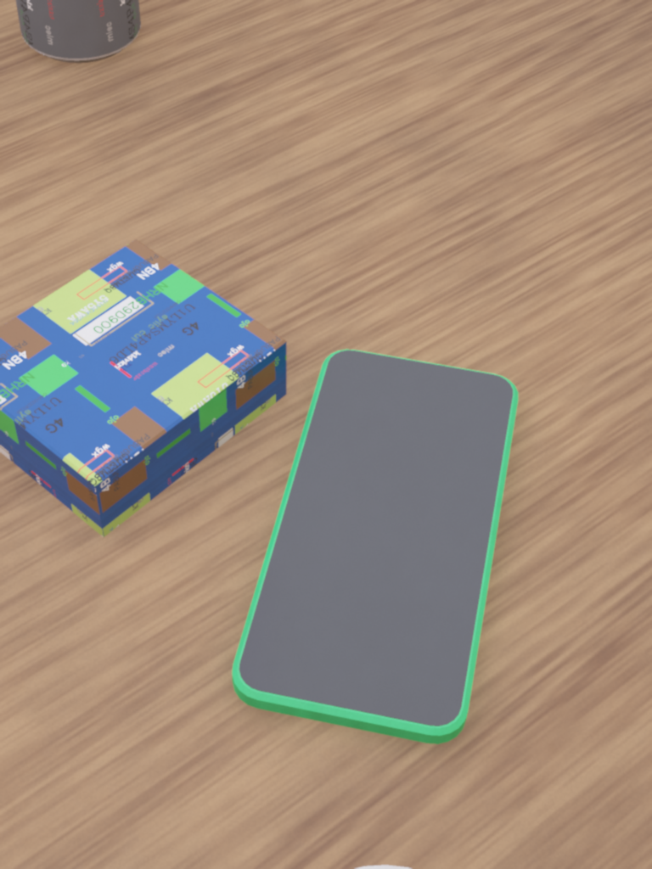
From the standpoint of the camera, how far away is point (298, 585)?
1.310 ft

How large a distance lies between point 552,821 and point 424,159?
11.27 inches

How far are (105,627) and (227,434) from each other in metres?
0.080

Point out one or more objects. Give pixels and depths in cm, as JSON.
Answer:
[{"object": "box", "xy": [130, 383], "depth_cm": 42.4}]

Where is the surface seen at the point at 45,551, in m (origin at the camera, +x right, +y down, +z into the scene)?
(-0.087, 0.036, 0.415)

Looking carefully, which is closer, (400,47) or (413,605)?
(413,605)

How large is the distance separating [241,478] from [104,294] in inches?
3.10

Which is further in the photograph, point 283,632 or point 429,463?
point 429,463

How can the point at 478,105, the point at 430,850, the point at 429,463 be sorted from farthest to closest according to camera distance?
the point at 478,105 → the point at 429,463 → the point at 430,850

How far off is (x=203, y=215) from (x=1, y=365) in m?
0.125

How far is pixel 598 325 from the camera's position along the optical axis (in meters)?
0.486

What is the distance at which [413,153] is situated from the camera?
0.549 m

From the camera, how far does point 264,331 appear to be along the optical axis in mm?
441

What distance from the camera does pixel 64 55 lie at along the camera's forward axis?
0.577m

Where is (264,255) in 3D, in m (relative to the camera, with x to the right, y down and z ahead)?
(-0.023, -0.068, 0.506)

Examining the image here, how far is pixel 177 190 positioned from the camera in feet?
1.738

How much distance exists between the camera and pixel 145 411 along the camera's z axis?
0.417 m

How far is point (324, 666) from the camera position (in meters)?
0.381
